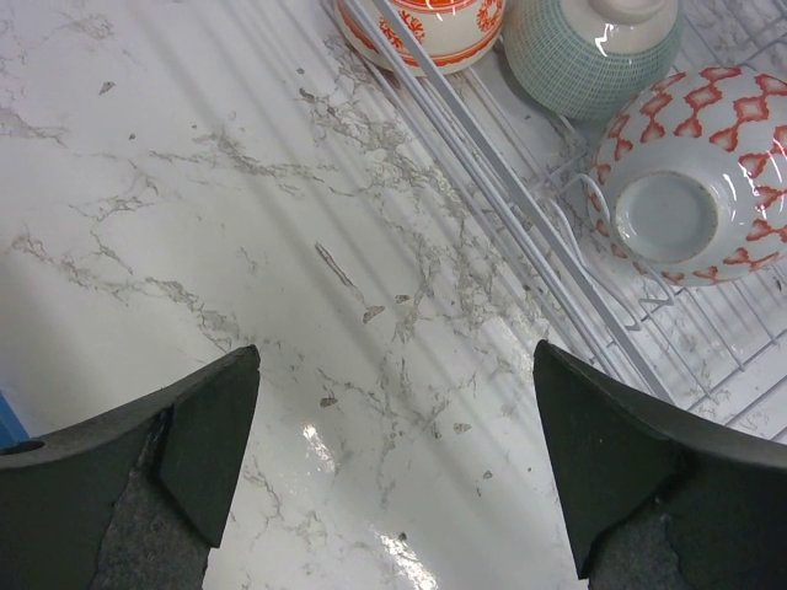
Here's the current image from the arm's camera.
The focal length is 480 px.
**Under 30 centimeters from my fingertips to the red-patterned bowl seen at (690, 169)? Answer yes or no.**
Yes.

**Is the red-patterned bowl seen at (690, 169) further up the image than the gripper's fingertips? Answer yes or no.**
Yes.

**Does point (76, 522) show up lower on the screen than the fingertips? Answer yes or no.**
Yes.

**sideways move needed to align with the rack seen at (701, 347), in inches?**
For the rack seen at (701, 347): 8.1 inches right.

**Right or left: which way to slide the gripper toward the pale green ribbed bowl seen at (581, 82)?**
Easy: right.

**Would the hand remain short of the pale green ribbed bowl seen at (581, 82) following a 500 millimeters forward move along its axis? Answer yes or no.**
No.

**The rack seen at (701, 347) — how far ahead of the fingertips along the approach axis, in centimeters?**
That'd be 10.0 centimeters.

